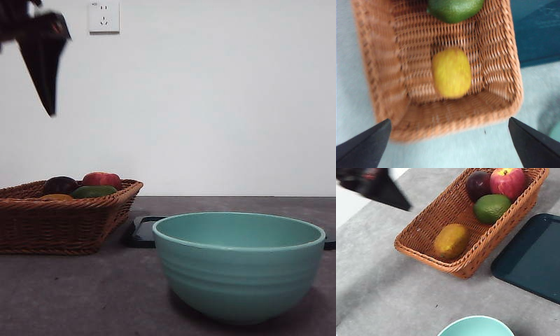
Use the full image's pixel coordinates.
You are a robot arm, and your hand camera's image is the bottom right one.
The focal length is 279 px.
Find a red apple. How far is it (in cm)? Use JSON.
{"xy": [508, 180], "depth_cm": 51.7}
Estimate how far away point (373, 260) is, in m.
0.642
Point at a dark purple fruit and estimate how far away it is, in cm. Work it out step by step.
Location: (479, 184)
Endpoints: (465, 187), (489, 186)
Apparent span = sqrt((489 - 465)^2 + (187 - 186)^2) = 24 px
Real span ≈ 5.1 cm
Distance = focal length * real span / apparent span = 279 * 5.1 / 24 = 59.3 cm
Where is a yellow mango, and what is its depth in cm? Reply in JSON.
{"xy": [451, 240], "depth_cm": 50.4}
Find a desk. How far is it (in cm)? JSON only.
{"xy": [377, 292], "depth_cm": 56.6}
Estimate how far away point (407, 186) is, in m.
0.818
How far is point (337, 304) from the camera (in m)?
0.587
